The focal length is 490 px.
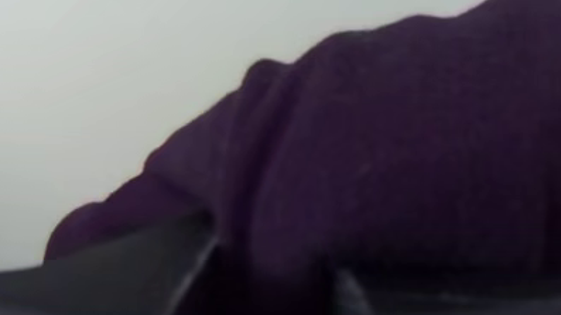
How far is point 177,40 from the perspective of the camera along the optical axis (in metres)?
0.349

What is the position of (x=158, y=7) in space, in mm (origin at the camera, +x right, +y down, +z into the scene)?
(-90, -108, 336)

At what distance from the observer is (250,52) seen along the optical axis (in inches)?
13.47

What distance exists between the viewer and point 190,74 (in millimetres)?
363

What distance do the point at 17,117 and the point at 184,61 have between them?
0.206m

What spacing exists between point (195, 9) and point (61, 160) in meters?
0.224

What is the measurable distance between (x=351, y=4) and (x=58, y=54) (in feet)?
0.818

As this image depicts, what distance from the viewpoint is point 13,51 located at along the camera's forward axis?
0.390m

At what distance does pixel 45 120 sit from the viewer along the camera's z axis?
0.425 meters

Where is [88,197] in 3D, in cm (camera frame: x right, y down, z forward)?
(-19.3, 4.4, 46.6)

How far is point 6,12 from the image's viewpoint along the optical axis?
368 mm

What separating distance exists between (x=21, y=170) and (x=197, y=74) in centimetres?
25.6

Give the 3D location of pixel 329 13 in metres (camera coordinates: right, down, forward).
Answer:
(0.033, -0.096, 0.314)

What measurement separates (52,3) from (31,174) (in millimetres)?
204

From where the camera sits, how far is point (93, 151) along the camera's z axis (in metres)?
0.431

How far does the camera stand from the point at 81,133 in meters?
0.423

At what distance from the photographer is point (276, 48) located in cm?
33.7
